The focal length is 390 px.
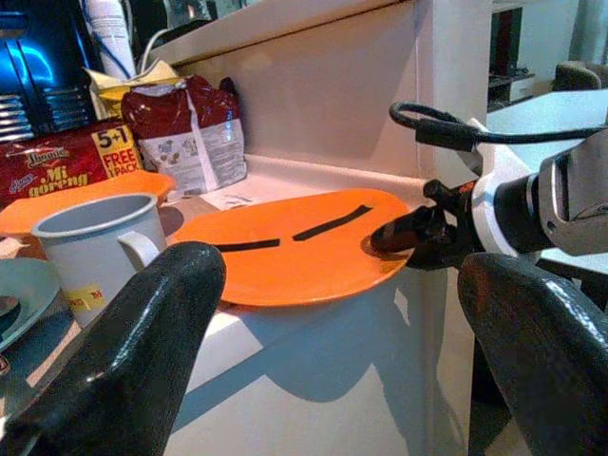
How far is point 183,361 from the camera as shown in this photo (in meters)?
0.078

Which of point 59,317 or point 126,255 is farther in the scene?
point 59,317

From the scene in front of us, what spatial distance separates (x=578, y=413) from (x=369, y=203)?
34.5 cm

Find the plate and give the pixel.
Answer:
(284,247)

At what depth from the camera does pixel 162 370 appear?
7.0 centimetres

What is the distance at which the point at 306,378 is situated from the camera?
1.145ft

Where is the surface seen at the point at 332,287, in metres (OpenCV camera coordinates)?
(0.016, 0.040, 0.263)

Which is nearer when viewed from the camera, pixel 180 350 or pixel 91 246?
pixel 180 350

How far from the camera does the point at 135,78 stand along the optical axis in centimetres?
70.6

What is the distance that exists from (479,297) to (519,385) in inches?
0.80

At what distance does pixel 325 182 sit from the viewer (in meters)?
0.492

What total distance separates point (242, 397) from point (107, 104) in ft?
1.646

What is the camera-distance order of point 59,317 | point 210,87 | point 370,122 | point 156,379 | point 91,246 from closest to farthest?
point 156,379 < point 91,246 < point 59,317 < point 370,122 < point 210,87

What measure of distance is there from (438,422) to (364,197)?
1.061 ft

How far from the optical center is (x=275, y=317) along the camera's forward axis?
0.935 ft

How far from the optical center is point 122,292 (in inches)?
2.88

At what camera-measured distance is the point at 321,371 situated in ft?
1.181

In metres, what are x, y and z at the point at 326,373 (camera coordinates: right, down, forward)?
(0.016, 0.136, 0.365)
